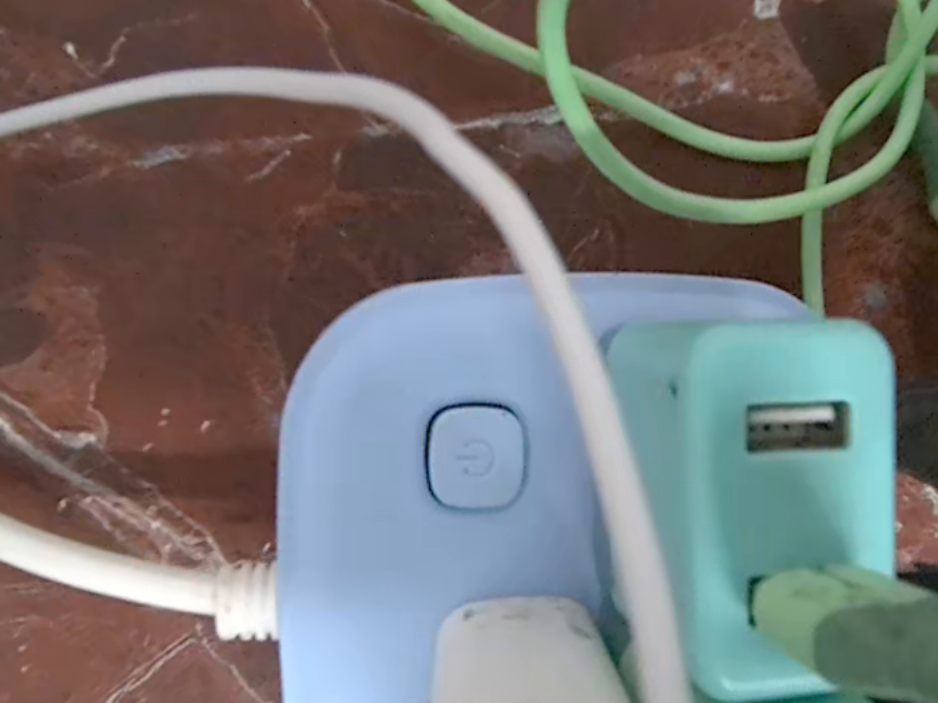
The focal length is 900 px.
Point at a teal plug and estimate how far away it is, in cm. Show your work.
Pixel: (754, 401)
Endpoints: (750, 322), (756, 699)
Apparent size = √((756 − 750)² + (699 − 322)²) = 377 px
Real size ≈ 4.0 cm
Depth = focal length × real size / apparent size = 900 × 4.0 / 377 = 9.5 cm
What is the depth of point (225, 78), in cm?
16.0
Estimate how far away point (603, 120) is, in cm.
17.3
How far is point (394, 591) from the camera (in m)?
0.140
